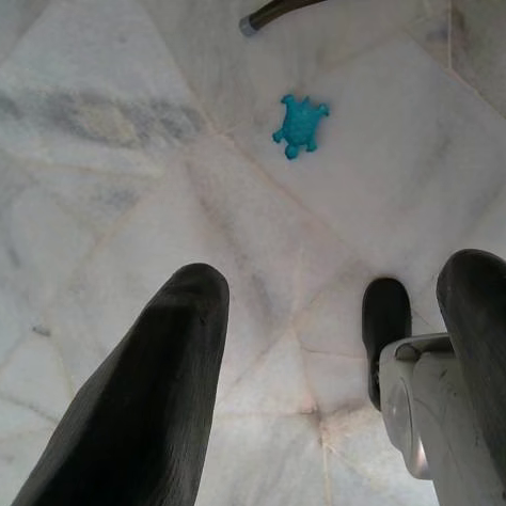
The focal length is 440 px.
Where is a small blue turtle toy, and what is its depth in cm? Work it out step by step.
Location: (299, 125)
Edges: (292, 159), (307, 96)
Size in the image = sqrt((307 - 292)**2 + (159 - 96)**2) = 65 px
Physical size ~ 9.3 cm
Distance from the camera = focal length * physical size / size in the image = 440 * 9.3 / 65 = 63.0 cm
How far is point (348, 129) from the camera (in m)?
0.636
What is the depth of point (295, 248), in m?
0.649
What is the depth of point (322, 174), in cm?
64.1
